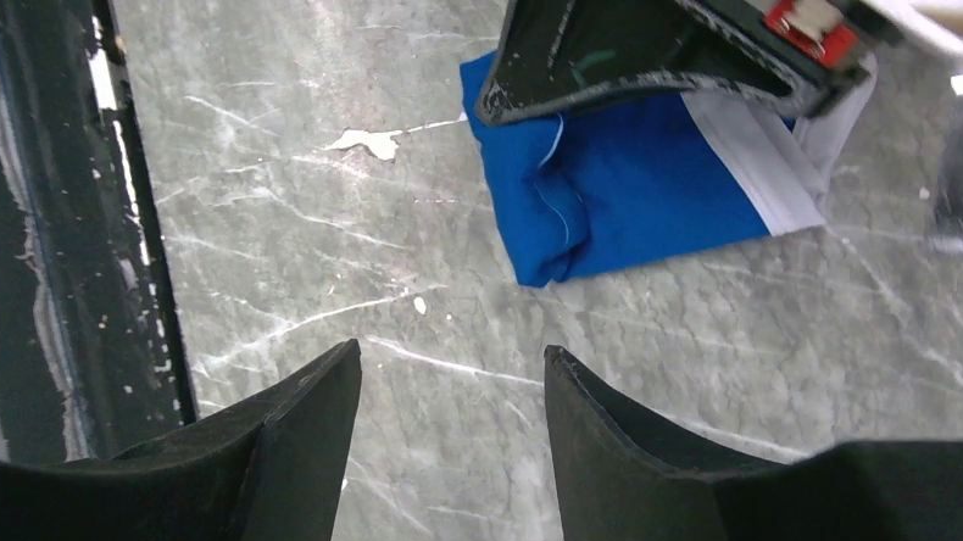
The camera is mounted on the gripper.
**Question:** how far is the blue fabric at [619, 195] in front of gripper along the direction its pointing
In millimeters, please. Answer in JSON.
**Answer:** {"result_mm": 94}

